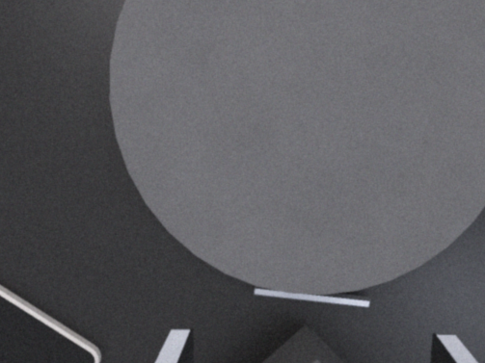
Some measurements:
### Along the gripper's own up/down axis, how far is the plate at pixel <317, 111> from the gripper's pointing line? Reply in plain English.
Seen from the wrist camera, the plate sits off the gripper axis vertically, at 6.4 cm up.

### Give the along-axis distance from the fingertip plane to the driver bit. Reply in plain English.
The remaining forward travel before the fingers are even with the driver bit is 18.5 cm.

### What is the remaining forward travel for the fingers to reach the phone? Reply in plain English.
Ignoring sideways offset, the phone is ahead of the fingertips along the gripper's axis by 17.0 cm.

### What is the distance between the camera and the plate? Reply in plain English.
From the lens, the plate is about 28.6 cm away.

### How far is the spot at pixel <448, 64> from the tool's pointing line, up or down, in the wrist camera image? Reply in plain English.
The TCP, moving up or down in the tool frame to center on the spot at pixel <448, 64>, needs to go 9.4 cm up.

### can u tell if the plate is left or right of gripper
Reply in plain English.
Aligning the TCP with the plate requires a shift to the right.

